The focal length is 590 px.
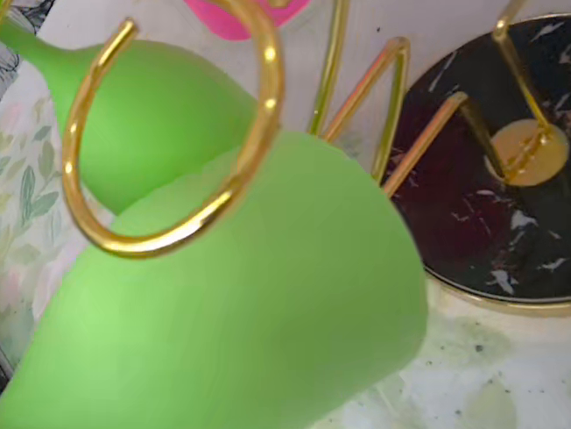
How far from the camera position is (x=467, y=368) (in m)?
0.373

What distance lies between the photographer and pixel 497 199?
1.227 feet

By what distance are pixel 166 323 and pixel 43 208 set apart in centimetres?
49.2

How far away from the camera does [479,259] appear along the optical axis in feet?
1.207

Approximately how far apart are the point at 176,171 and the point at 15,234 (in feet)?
1.410

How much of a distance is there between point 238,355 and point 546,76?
294mm

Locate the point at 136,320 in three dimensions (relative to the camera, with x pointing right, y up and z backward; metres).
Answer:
(-0.035, -0.024, -0.138)

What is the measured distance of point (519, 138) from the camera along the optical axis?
0.379m

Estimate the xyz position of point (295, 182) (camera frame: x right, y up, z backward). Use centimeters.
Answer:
(0.1, 0.7, -16.0)

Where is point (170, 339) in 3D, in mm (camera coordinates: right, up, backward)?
(-27, -28, -140)

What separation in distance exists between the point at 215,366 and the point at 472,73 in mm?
303

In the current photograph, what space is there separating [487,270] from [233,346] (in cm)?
24.4

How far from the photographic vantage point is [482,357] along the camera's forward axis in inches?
14.66

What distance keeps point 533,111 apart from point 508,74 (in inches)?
1.75

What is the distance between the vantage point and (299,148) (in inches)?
6.56

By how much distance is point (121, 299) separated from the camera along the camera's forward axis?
0.138 metres

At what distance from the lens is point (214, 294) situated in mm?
143

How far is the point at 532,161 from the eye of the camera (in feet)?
1.224
